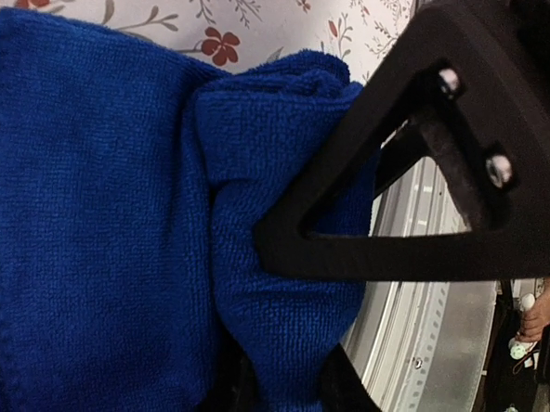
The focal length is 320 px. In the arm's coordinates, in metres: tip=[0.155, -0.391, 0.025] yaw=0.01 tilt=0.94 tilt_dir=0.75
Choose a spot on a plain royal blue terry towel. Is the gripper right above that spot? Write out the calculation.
Plain royal blue terry towel: pixel (143, 157)
Where the gripper would land: (250, 331)
Offset right in the picture ~ -0.042 m
Offset up in the picture ~ 0.058 m
Picture right, in the arm's axes = (cos(yaw), sin(yaw)) = (cos(0.01), sin(0.01)) = (1.000, 0.010)
Picture up, in the arm's axes = (-sin(yaw), cos(yaw)) = (-0.010, 1.000)
Move = offset right * picture right + offset up * picture up = -0.042 * (1.000, 0.010) + 0.058 * (-0.010, 1.000) = (-0.043, 0.058) m
Target = tip + move = (0.155, -0.391) + (-0.043, 0.058) = (0.112, -0.333) m
Length of the move = sqrt((-0.043)**2 + 0.058**2) = 0.072 m
Lined up (within 0.02 m)? 0.072 >= 0.02, so no
